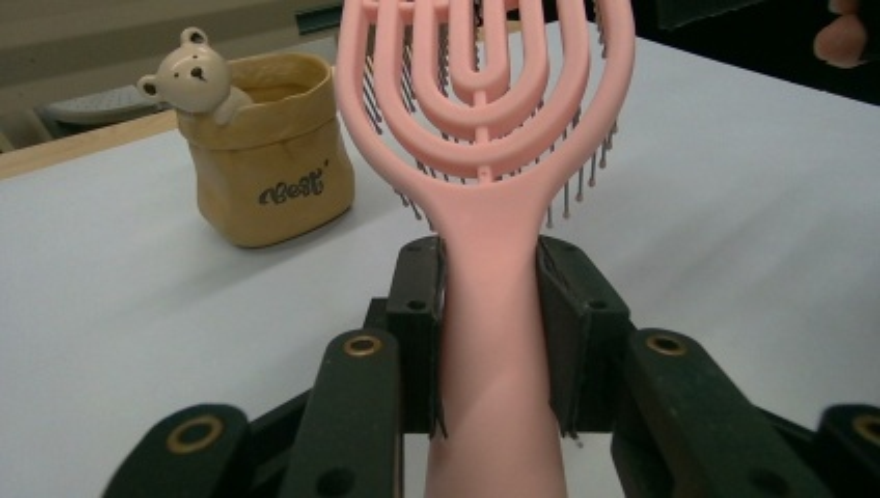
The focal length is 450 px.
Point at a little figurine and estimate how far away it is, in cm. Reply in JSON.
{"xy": [191, 81], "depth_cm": 17.7}
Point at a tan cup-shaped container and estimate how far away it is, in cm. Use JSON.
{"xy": [272, 164], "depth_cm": 21.4}
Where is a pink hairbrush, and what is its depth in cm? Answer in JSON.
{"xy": [486, 125], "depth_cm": 9.4}
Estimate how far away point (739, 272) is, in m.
0.222
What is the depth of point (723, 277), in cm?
22.0
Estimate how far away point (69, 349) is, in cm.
19.8
